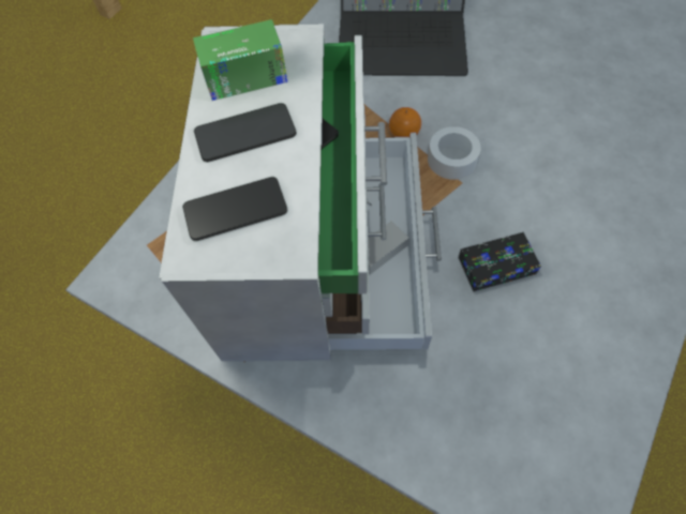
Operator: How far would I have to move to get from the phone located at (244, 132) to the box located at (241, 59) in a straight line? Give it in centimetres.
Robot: about 11.0 cm
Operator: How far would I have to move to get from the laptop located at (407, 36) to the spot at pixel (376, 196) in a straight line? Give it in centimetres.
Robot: about 51.3 cm
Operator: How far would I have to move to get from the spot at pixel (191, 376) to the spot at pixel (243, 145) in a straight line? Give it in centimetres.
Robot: about 124.8 cm
